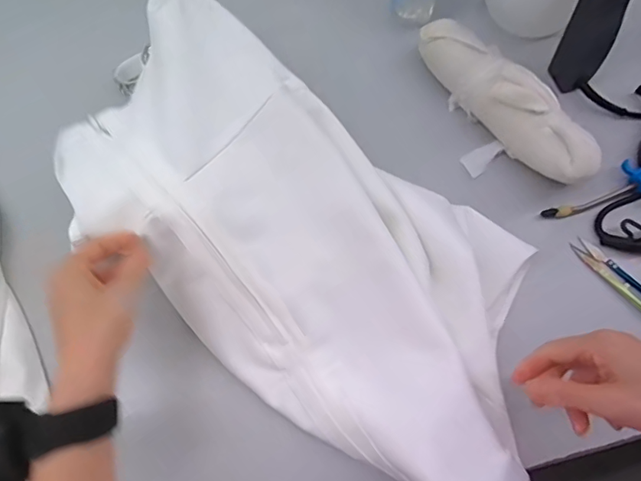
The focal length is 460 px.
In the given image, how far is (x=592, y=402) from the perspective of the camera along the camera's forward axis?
0.33 metres

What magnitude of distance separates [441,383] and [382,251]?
4.96 inches

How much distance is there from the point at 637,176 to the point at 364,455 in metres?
0.42

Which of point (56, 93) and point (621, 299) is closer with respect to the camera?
point (621, 299)

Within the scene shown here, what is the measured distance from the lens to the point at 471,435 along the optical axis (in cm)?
36.9

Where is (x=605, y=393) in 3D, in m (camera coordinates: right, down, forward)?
(0.196, 0.107, 0.326)

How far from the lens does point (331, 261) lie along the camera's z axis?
0.43 m

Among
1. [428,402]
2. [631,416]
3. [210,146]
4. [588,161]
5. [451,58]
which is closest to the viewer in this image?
[631,416]

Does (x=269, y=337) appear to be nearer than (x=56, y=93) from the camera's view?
Yes

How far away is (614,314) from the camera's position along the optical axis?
0.49m

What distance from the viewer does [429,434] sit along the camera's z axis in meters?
0.37

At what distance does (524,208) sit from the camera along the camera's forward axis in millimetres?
531

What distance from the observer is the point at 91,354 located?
28.9 cm

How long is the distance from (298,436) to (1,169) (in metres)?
0.45

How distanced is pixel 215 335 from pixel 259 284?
0.06 m

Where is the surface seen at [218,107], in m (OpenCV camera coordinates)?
(-0.097, -0.124, 0.433)

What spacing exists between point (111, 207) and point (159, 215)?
0.04 metres

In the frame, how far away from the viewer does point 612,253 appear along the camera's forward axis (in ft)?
1.67

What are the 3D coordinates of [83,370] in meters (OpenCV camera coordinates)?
(-0.155, 0.084, 0.283)

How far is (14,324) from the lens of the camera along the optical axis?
43.9cm

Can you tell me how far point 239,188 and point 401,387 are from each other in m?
0.23

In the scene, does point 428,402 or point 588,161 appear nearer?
point 428,402

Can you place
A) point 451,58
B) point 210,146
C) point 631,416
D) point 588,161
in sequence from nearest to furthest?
point 631,416
point 210,146
point 588,161
point 451,58
